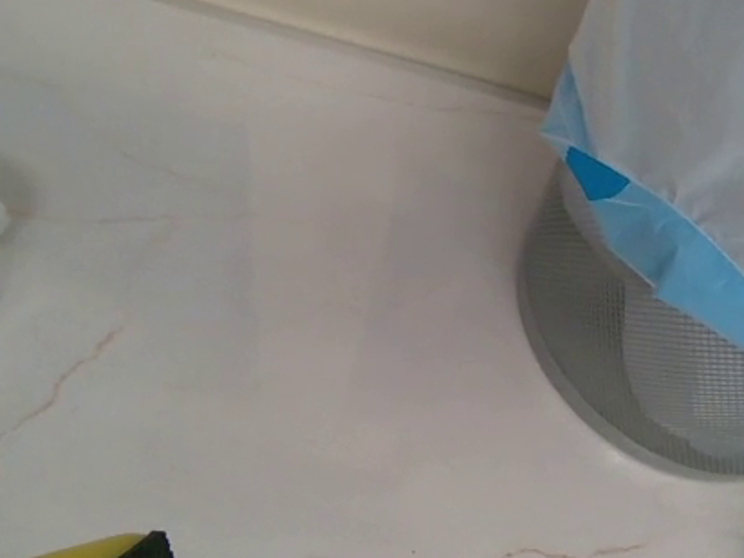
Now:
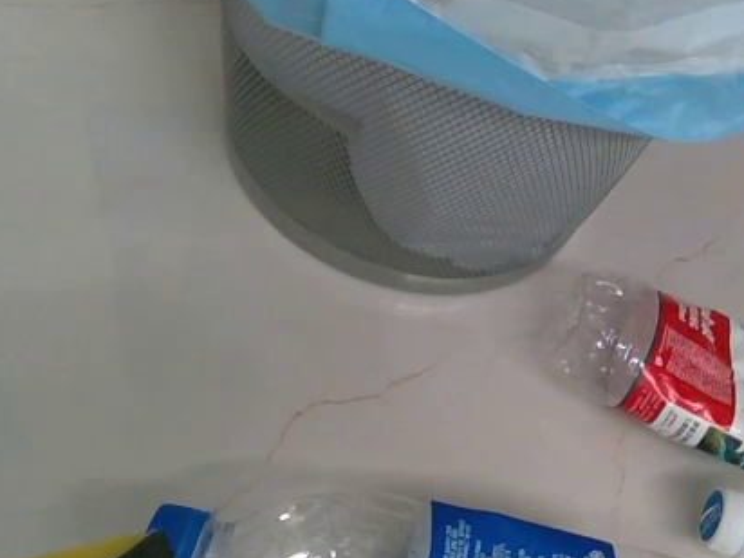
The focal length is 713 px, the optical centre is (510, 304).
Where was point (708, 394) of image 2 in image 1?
out of view
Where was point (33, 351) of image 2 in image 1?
[317, 424]
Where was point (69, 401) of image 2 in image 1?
[331, 480]
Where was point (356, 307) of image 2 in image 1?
[587, 462]
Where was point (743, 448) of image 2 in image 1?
out of view
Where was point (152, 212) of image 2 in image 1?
[440, 318]
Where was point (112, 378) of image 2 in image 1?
[369, 469]
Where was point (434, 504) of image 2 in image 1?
out of view
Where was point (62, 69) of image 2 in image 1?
[404, 165]
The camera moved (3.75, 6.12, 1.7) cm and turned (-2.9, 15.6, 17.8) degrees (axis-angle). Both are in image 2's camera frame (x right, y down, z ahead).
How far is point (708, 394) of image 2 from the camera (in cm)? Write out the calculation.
Same point in image 1: out of view, so can't triangulate
Depth ≈ 34.6 cm
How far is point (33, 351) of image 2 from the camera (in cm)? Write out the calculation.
Same point in image 1: (317, 424)
Lens distortion: small
With the camera's turn undone = (317, 424) rotated by (2.9, -15.6, -17.8) degrees = (141, 489)
Parallax in y = 489 - 351 = 138 px
Pixels from centre = 489 - 304 = 185 px
Depth = (focal length * move down - pixels from centre * move ahead) / parallax = (713 * 6.12 - 185 * 1.7) / 138 = (4363.56 - 314.5) / 138 = 4049.06 / 138 = 29.3 cm
